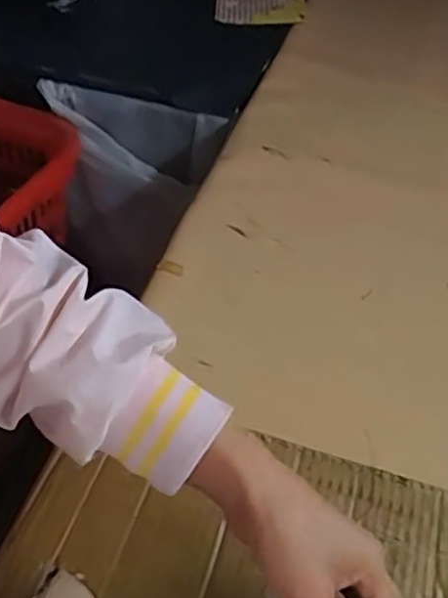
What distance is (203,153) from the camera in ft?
3.063

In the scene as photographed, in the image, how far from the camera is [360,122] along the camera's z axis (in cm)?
84.8

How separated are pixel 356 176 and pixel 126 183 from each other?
0.361 m

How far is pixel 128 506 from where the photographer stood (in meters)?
0.476

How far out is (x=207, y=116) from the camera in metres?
0.904

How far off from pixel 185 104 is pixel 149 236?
20.7 cm

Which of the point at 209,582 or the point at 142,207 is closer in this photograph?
the point at 209,582

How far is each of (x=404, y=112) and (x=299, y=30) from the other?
0.232m

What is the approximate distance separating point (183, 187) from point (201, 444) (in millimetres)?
652

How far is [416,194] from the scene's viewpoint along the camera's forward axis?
0.781m

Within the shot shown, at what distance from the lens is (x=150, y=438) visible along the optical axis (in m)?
0.381

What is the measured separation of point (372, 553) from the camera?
373 millimetres

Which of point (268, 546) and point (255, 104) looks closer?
point (268, 546)

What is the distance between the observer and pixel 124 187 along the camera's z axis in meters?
0.989

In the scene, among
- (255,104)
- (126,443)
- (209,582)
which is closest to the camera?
(126,443)

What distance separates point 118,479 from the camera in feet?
1.605

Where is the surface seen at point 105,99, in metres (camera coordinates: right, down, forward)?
(-0.167, -0.283, 0.934)

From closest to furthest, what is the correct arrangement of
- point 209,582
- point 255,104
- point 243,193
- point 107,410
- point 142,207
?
point 107,410 → point 209,582 → point 243,193 → point 255,104 → point 142,207

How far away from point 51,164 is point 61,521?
2.106 feet

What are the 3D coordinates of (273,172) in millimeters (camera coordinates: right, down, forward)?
(61, -156, 811)

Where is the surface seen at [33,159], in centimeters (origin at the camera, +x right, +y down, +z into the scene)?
(-28.6, -21.1, 100.3)

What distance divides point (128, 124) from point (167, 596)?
0.673 meters

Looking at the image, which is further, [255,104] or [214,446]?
[255,104]
